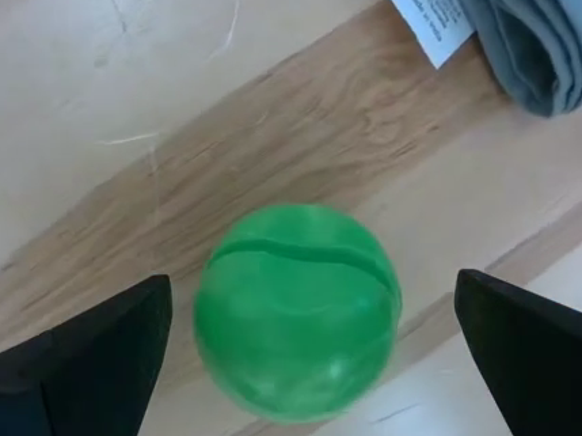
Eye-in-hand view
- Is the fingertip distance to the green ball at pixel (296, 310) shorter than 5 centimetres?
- Yes
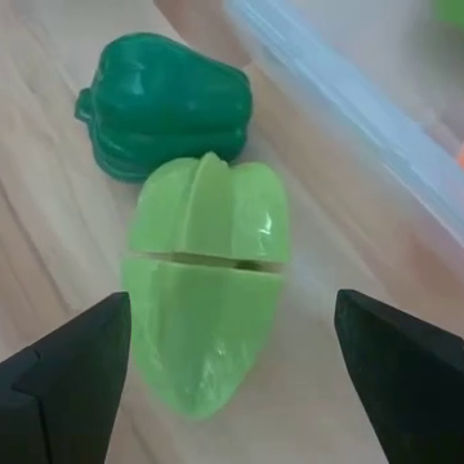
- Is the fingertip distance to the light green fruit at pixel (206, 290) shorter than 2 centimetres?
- Yes
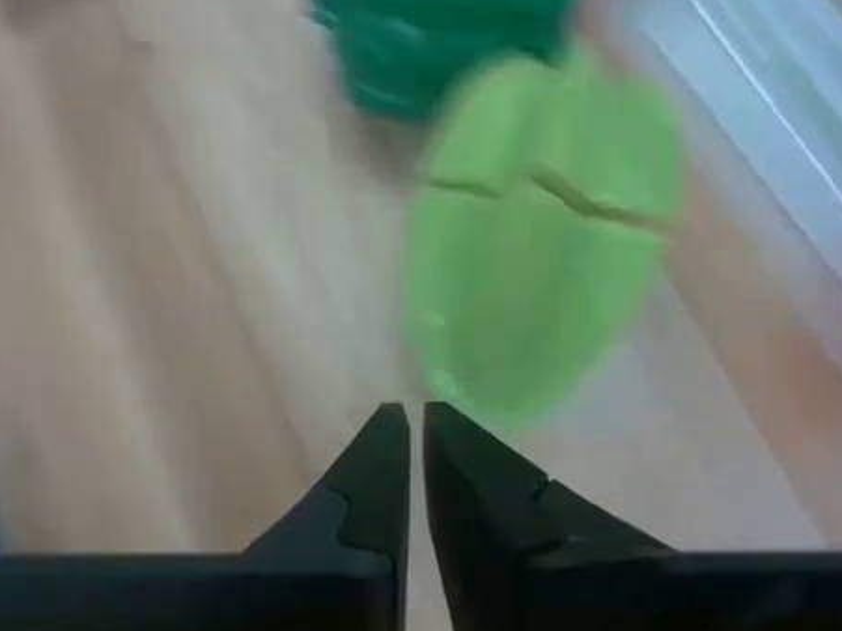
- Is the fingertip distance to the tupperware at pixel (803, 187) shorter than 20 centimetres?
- Yes
